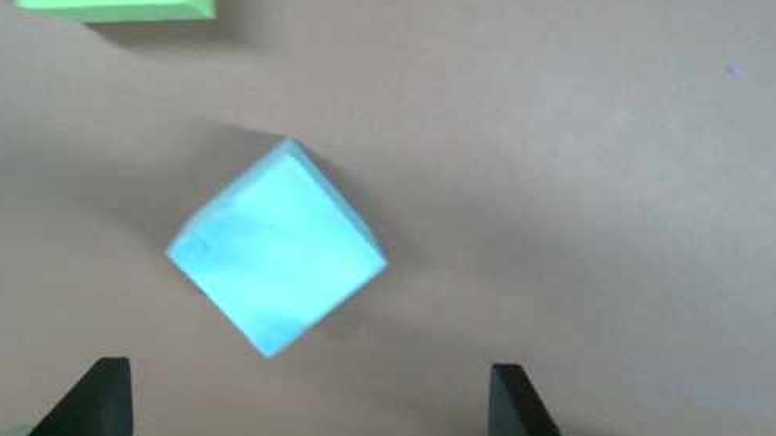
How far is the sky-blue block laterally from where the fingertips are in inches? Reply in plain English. Maybe 0.7in left.
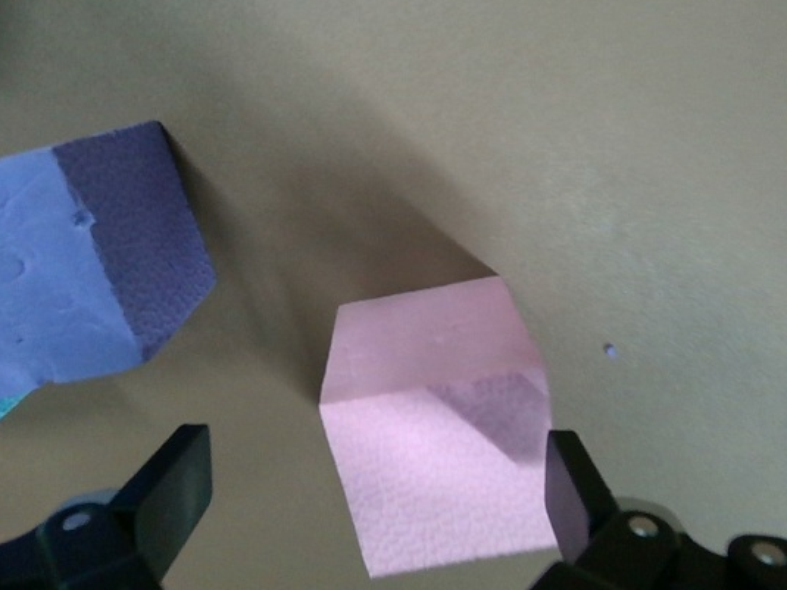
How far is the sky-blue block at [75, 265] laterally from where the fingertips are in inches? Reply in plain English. Maybe 2.9in left.
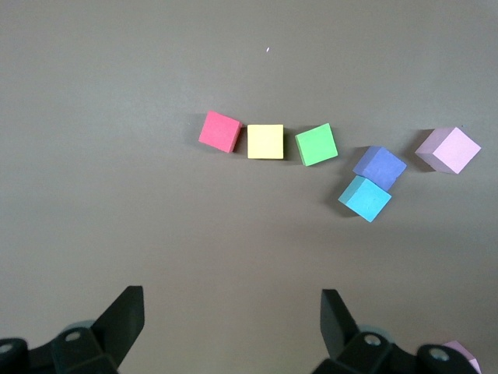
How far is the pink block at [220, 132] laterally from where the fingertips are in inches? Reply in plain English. Maybe 1.8in left.
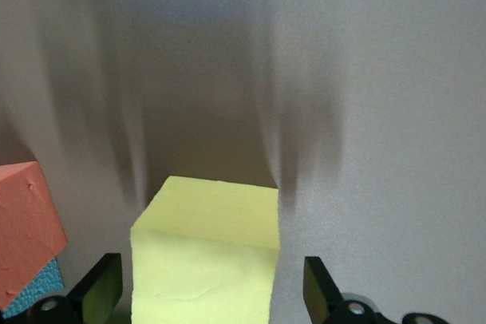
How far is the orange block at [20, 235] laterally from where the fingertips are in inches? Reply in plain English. Maybe 4.2in left.
